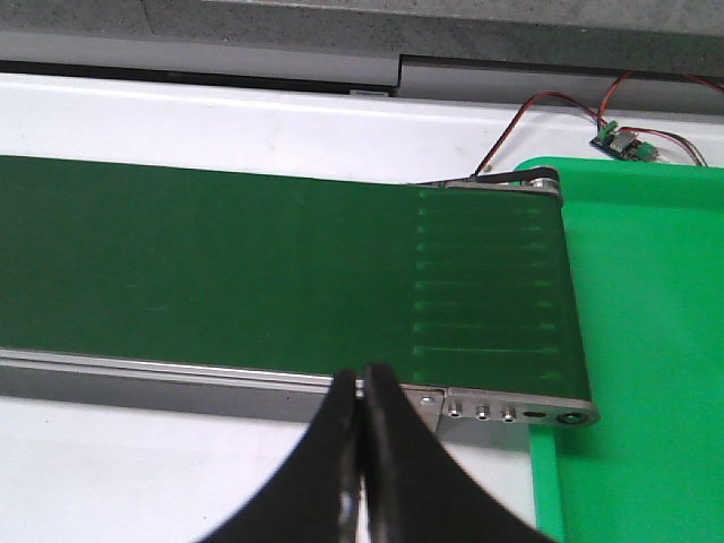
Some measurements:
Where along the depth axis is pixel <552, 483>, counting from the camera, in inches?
About 12.2in
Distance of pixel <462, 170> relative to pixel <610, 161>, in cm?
About 11.9cm
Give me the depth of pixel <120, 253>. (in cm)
About 35.1cm
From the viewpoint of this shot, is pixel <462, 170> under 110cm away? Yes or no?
Yes
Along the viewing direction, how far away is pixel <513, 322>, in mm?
About 323mm
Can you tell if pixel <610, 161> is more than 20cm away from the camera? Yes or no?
Yes
